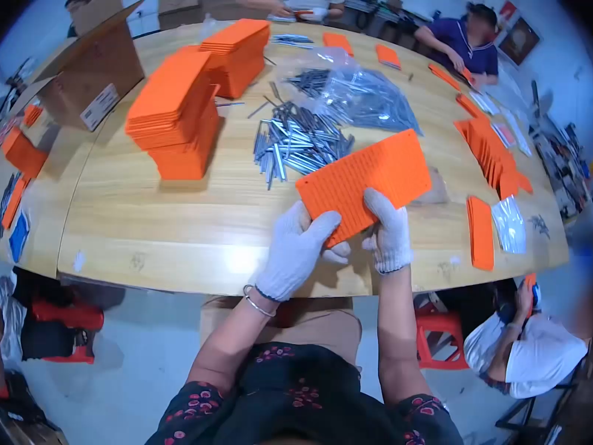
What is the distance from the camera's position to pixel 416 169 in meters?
0.298

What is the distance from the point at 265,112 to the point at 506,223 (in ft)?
2.688

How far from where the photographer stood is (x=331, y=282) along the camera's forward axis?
0.410 m

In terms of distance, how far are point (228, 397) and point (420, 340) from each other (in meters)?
1.058

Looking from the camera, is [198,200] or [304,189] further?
[198,200]

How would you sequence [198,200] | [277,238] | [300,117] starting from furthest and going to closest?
[300,117] > [198,200] > [277,238]

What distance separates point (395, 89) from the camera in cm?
59.1

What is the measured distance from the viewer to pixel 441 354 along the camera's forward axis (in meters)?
0.958

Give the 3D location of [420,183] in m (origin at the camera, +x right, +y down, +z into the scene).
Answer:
(0.186, -0.060, 0.304)

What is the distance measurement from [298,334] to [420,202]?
0.423 metres

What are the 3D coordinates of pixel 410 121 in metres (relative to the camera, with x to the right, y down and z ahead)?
(0.338, -0.304, 0.575)

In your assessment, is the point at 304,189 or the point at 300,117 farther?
the point at 300,117

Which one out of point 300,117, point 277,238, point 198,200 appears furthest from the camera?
point 300,117

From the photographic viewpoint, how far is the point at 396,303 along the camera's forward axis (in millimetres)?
323

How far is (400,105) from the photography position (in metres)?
0.578

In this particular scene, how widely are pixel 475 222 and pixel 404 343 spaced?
422mm

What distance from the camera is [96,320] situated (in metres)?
0.821

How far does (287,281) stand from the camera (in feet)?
0.871

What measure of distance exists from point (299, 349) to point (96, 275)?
486 millimetres

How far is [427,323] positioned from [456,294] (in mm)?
233

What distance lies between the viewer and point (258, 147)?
48.7 cm

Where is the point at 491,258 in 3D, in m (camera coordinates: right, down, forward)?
(0.542, 0.090, 0.457)
